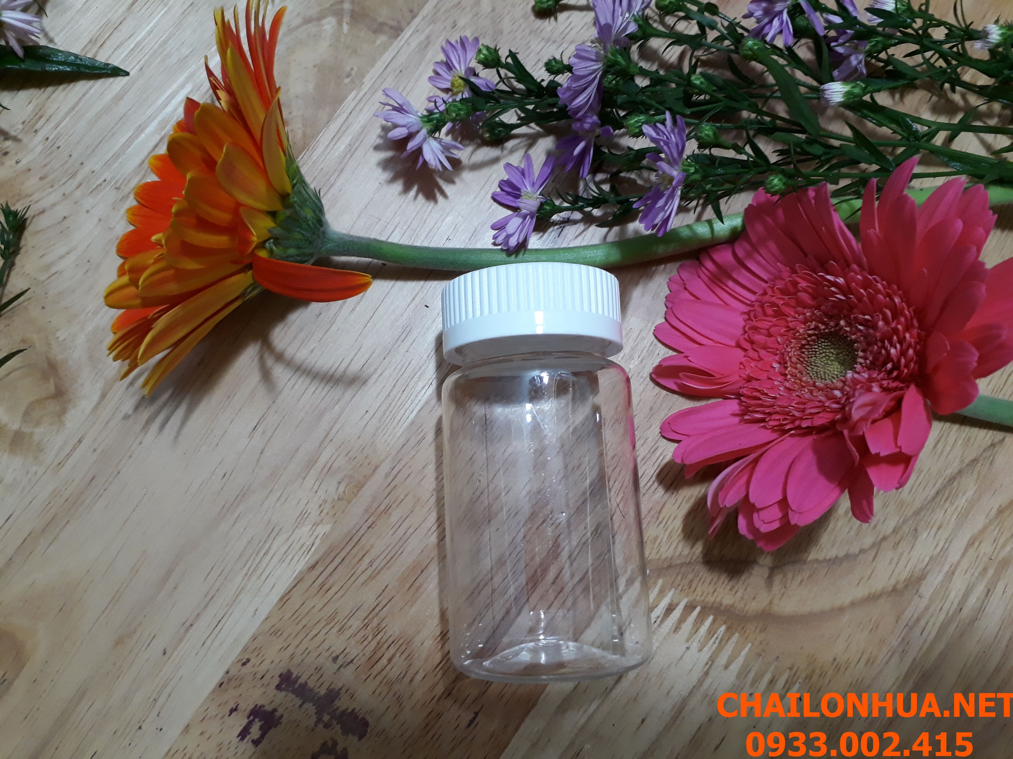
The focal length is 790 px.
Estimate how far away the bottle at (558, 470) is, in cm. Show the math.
Edges: (518, 263), (550, 682)
Physical span ≈ 10.3 cm
Span in pixels = √((550 − 518)² + (682 − 263)²) = 420 px
Distance = focal length × physical span / span in pixels = 790 × 10.3 / 420 = 19.4 cm
